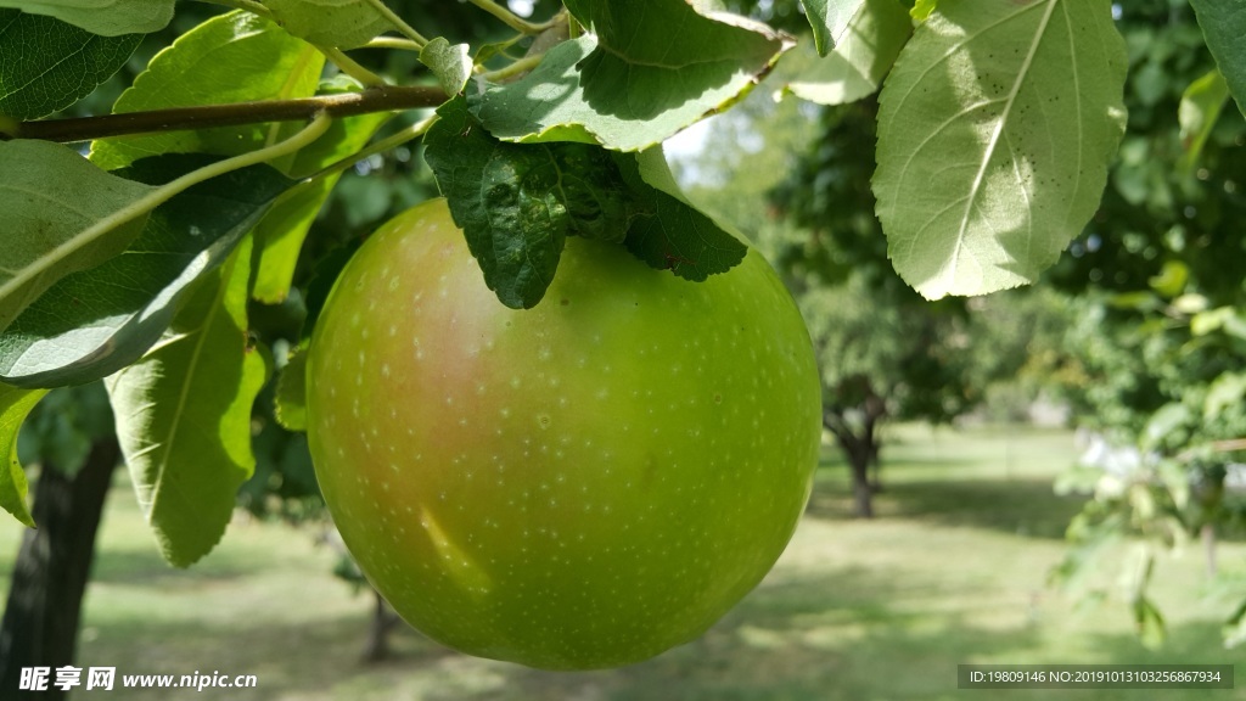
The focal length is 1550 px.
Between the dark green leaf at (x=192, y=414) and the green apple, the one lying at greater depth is the dark green leaf.
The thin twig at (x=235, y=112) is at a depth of 23 centimetres.
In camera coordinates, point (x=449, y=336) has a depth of 23 centimetres.
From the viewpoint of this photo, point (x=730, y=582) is 25 centimetres away.
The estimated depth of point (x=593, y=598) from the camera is 24 centimetres.
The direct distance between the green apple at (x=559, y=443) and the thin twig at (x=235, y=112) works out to 7 centimetres.
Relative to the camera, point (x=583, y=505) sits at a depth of 23 centimetres.
